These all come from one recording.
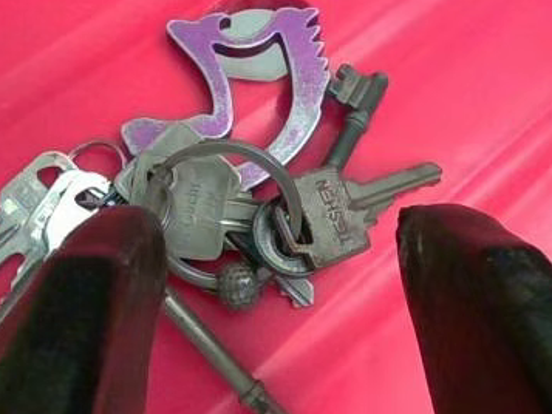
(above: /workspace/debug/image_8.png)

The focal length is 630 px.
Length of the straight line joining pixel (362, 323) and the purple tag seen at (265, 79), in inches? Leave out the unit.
2.6

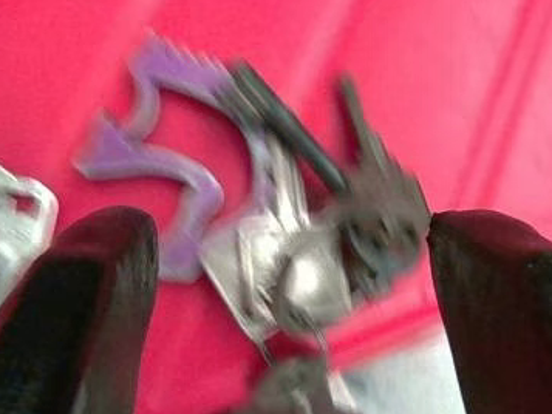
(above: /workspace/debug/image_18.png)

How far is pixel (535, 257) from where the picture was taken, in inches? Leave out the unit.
2.9

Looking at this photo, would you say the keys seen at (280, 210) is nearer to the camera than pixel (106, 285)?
no

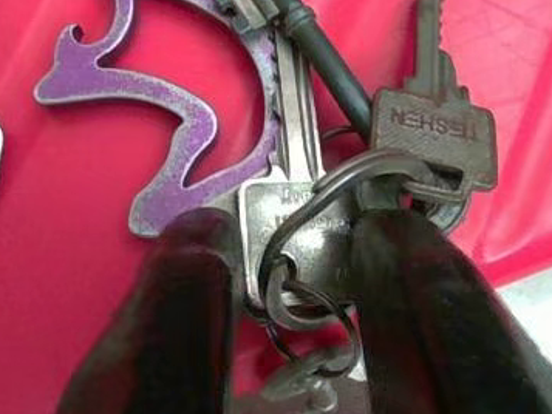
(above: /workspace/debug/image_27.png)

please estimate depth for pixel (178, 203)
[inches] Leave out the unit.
4.4

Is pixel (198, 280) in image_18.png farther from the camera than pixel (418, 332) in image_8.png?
yes

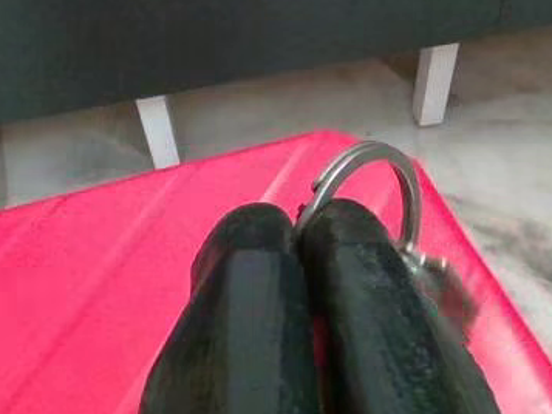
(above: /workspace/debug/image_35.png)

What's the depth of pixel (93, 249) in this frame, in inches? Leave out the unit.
10.8

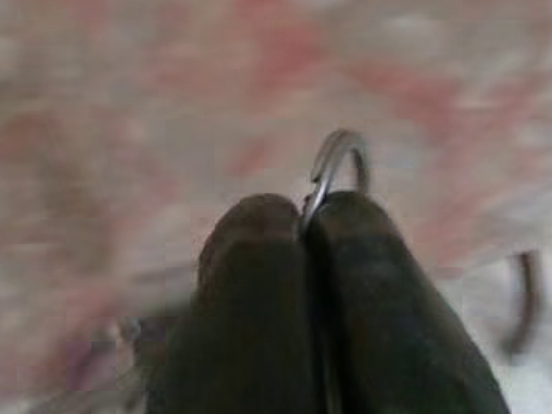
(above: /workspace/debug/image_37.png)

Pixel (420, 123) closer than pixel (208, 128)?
no

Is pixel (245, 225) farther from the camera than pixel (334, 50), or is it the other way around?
pixel (334, 50)

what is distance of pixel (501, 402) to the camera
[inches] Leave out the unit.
2.5

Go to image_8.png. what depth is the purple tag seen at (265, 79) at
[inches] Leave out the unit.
6.2

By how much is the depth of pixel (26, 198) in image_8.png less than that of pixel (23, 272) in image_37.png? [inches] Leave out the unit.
4.2

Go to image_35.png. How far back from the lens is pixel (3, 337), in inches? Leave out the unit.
9.8

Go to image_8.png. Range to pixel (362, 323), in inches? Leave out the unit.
5.7

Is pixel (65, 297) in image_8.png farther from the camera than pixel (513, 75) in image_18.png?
no

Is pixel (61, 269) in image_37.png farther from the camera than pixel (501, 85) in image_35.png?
no

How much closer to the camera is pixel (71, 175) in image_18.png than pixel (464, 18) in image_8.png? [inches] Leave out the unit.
0.9

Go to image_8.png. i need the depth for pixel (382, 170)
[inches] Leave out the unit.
6.2

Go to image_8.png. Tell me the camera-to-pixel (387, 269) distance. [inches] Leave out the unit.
5.9

